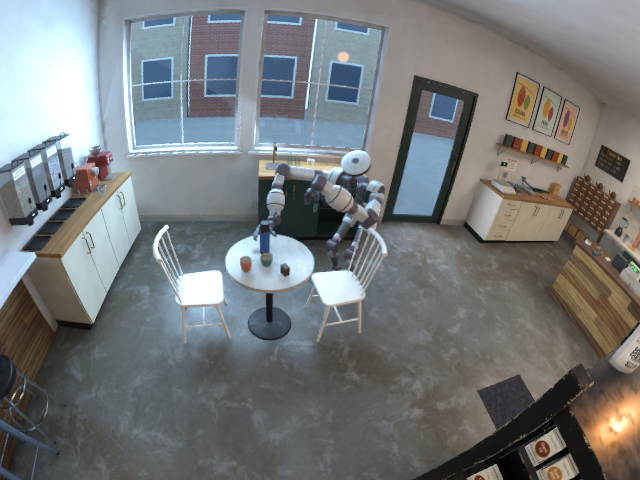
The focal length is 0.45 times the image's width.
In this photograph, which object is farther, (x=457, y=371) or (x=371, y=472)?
(x=457, y=371)

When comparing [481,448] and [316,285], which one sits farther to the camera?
[316,285]

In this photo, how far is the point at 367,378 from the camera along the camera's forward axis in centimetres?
215.7

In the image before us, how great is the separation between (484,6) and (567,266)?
343.0 cm

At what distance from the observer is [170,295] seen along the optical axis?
2.61 meters

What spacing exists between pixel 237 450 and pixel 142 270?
7.221 feet

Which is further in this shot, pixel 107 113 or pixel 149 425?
pixel 107 113

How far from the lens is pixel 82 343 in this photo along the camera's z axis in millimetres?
1900

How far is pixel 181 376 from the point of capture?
1.93 meters

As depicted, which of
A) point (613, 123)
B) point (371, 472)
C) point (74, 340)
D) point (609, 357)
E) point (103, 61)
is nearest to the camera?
point (609, 357)

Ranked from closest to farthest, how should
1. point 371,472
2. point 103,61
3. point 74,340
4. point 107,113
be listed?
point 371,472 → point 74,340 → point 103,61 → point 107,113

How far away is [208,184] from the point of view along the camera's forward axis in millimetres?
3507

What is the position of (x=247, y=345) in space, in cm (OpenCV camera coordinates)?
(-61.3, 89.1, 229.5)

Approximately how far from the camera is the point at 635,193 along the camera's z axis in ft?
10.20

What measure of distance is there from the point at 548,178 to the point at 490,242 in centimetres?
208.3

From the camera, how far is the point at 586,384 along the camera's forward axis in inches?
11.90

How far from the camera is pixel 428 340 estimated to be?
8.320ft

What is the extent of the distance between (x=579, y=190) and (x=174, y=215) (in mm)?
7537

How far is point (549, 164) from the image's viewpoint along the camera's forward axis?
4.20m

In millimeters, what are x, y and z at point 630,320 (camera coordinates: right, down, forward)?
(3632, 942, 1892)

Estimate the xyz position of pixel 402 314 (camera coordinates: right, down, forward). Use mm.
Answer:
(836, 755, 2799)

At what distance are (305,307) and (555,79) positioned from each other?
17.470 ft

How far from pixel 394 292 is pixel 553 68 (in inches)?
180.35
